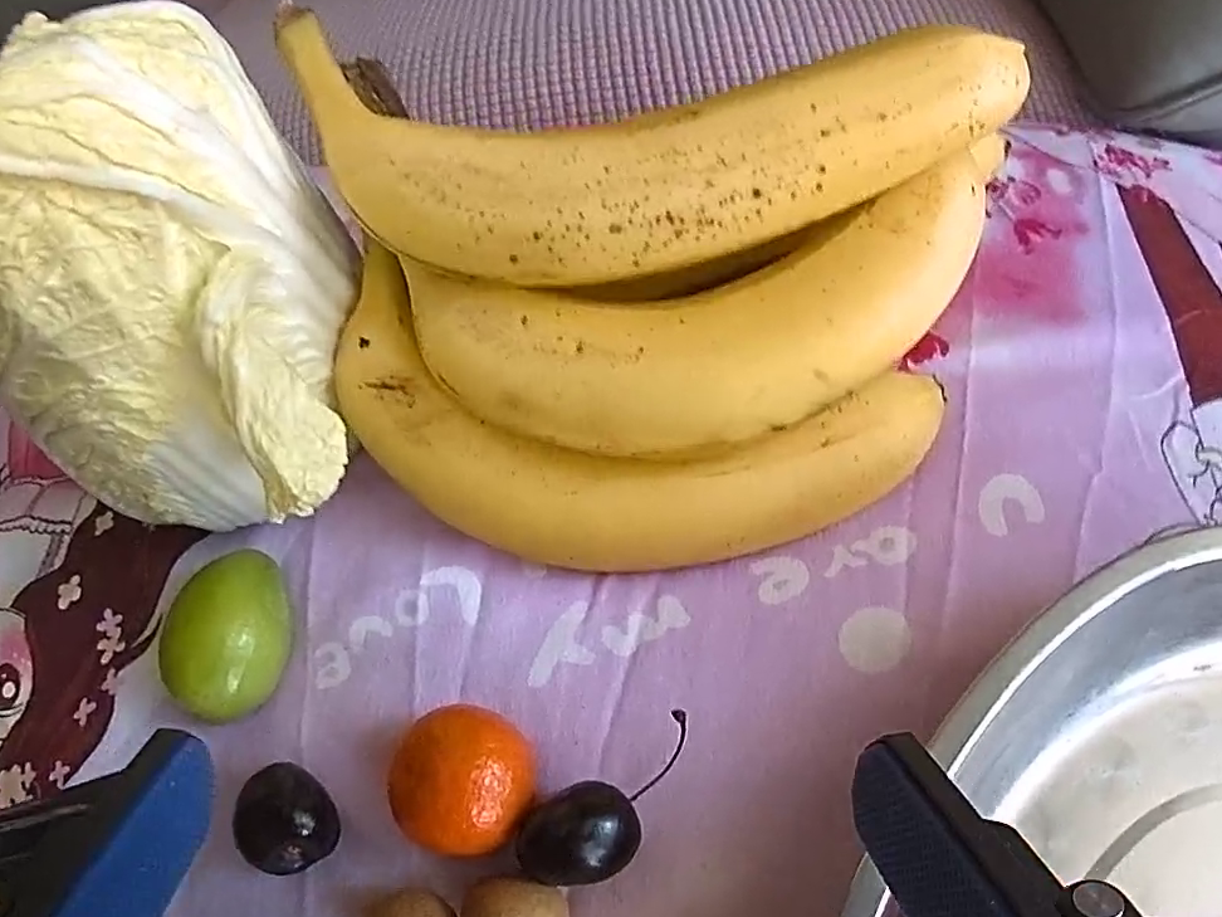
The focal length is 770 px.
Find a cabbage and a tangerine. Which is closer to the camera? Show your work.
Cabbage: pixel (125, 254), depth ≈ 12.9 cm
Tangerine: pixel (460, 776), depth ≈ 16.2 cm
Comparison: 12.9 < 16.2
Closer: cabbage
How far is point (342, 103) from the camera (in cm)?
15.2
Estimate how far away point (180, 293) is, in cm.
14.1
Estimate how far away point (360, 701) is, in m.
0.203
